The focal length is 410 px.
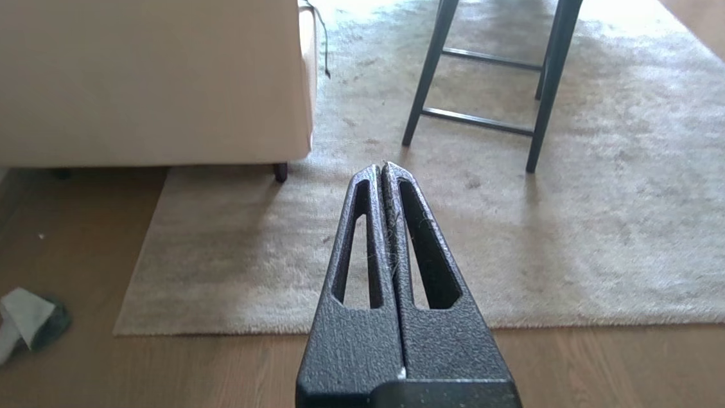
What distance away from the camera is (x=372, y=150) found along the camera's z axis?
1263mm

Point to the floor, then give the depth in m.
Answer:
(129,372), 0.855 m

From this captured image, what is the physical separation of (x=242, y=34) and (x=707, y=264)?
3.985 ft

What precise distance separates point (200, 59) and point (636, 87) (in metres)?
1.467

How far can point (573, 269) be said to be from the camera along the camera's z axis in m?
1.025

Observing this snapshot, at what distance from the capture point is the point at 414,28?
1709 mm

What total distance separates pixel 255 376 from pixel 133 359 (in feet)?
0.889

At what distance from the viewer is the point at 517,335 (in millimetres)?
920

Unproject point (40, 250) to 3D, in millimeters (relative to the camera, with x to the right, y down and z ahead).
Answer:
(-825, 120, 1027)

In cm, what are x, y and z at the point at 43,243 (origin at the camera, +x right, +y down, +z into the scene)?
(-83.0, 10.2, 104.4)

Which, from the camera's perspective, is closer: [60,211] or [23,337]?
[23,337]

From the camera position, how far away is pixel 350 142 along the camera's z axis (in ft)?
4.204

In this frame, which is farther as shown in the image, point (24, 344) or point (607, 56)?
point (607, 56)

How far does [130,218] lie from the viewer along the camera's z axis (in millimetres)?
1095

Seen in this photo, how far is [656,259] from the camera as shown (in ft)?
3.453

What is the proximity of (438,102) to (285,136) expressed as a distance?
2.124 feet

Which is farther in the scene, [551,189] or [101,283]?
[551,189]

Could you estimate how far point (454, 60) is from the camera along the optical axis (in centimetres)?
156.4
